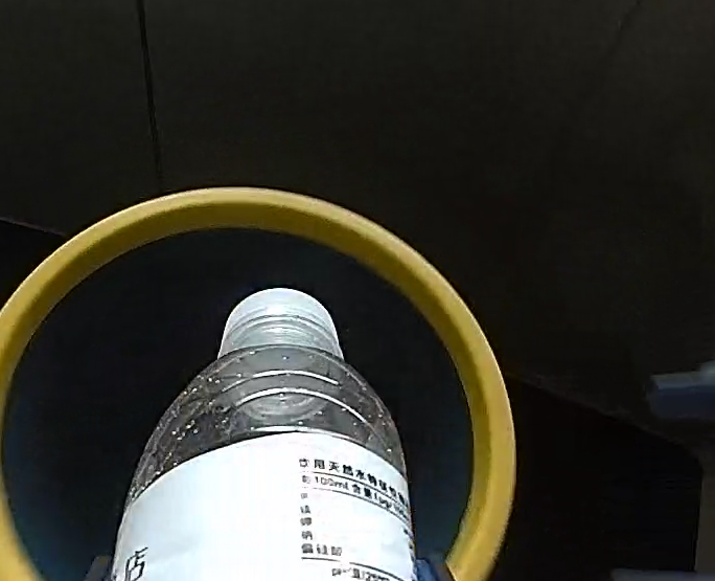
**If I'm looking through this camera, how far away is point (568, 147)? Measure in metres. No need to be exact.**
0.57 metres

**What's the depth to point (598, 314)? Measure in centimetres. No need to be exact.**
76 centimetres

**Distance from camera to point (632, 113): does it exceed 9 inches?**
yes

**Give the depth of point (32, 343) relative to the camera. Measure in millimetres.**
254 millimetres

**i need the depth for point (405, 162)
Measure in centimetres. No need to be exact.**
65 centimetres

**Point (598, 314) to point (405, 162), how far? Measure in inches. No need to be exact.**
12 inches

